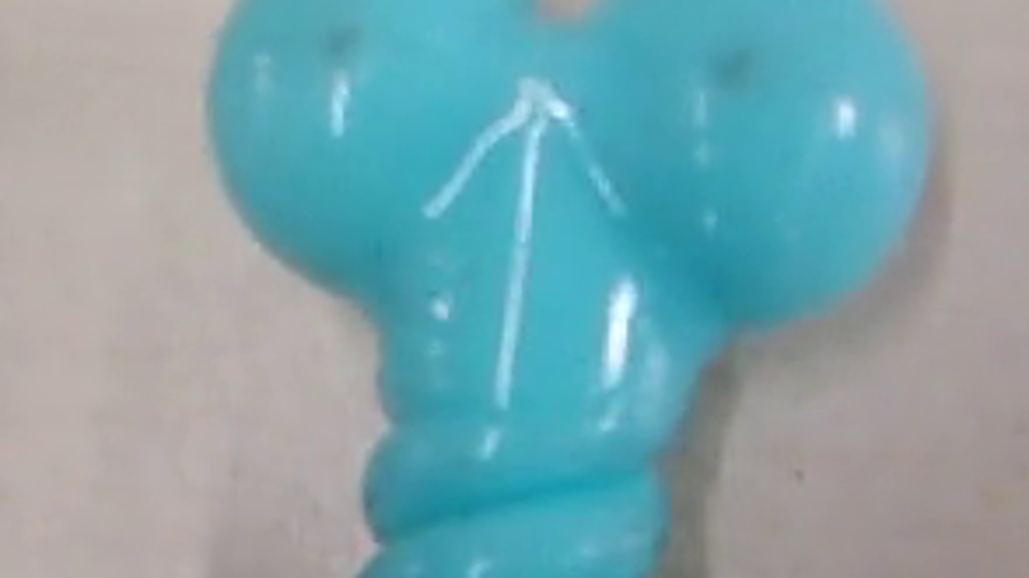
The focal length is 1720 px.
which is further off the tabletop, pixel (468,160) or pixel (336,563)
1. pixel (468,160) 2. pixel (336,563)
1.

